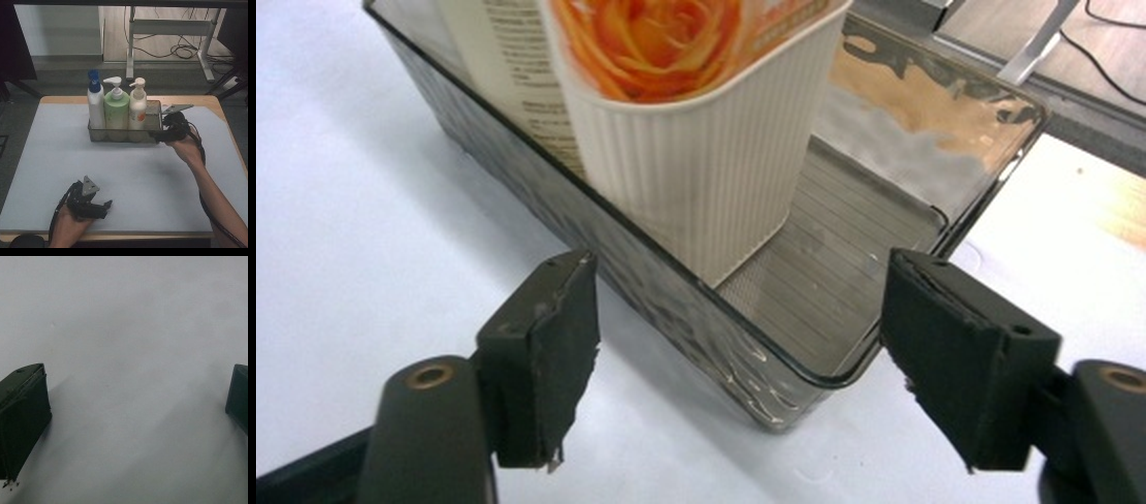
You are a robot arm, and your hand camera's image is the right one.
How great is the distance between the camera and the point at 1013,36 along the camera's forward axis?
1.427m

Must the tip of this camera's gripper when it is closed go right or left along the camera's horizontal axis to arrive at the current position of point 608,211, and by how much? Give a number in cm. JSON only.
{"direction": "left", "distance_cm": 3.8}

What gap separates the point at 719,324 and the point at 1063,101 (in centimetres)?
155.2

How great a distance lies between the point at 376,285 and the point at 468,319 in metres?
0.052

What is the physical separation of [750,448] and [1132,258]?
21.8cm

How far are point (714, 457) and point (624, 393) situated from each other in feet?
0.146

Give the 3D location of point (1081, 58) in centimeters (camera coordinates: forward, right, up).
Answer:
(135.5, 114.1, 57.9)

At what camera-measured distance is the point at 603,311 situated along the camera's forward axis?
0.687 feet

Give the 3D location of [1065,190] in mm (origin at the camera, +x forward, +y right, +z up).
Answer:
(276, 222, 37)

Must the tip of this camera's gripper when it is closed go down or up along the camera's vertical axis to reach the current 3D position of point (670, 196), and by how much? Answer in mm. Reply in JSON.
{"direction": "up", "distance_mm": 23}

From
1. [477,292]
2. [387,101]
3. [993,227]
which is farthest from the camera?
[387,101]

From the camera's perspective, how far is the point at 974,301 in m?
0.076

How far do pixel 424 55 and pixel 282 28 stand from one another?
0.771 ft

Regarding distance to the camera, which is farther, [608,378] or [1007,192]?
[1007,192]

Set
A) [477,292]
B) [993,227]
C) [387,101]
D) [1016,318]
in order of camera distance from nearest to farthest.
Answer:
[1016,318] < [477,292] < [993,227] < [387,101]

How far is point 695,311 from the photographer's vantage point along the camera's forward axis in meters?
0.147

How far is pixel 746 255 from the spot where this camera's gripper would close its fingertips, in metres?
0.106

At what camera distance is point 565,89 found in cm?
11.8

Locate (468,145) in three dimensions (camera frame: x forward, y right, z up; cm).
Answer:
(24.3, -12.4, 5.6)

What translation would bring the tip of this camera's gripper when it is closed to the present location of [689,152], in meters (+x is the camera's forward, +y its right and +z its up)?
(0.015, -0.012, 0.034)

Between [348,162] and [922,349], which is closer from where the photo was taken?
[922,349]

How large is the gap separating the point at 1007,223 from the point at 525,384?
258 millimetres

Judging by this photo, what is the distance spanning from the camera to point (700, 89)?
11.0cm

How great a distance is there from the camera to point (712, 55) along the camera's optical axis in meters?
0.103

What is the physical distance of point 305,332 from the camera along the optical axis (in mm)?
203

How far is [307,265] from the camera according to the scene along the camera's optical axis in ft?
0.723

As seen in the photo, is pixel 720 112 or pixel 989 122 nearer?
pixel 720 112
